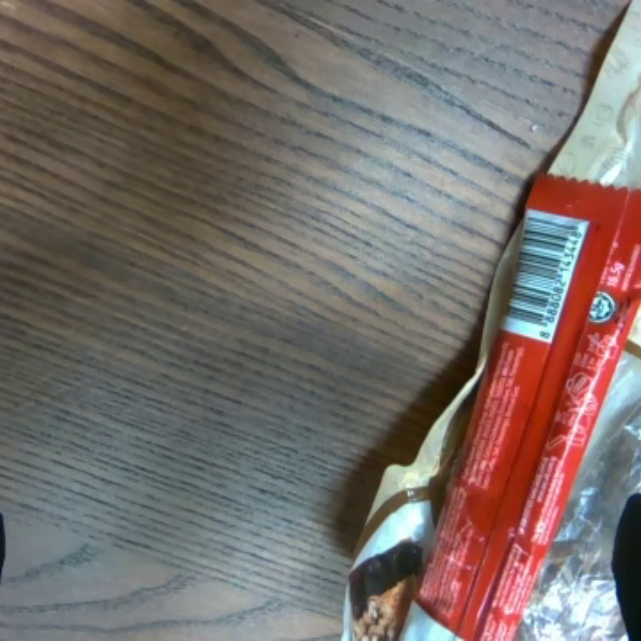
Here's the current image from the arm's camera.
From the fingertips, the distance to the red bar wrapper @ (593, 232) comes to 106 millimetres.
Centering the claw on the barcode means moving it 66 millimetres right and 27 millimetres up.
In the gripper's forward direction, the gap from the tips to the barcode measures 74 millimetres.
